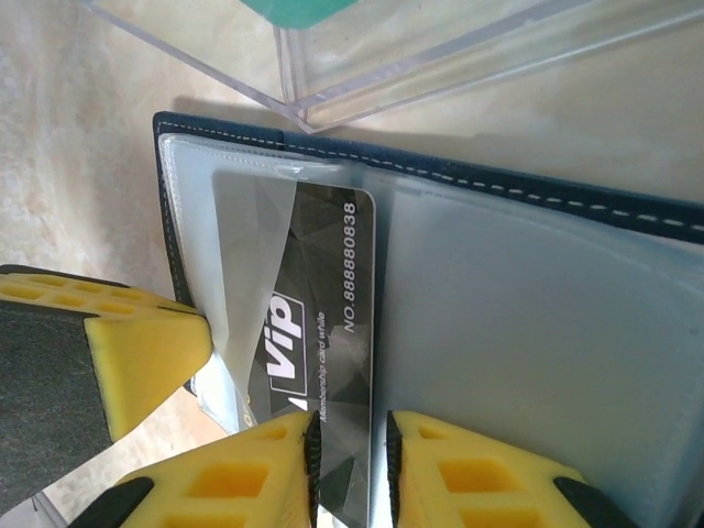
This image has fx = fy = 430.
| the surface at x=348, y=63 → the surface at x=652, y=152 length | 59 millimeters |
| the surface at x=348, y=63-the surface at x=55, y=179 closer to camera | The surface at x=348, y=63 |
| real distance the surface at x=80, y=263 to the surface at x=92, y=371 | 153 millimeters |
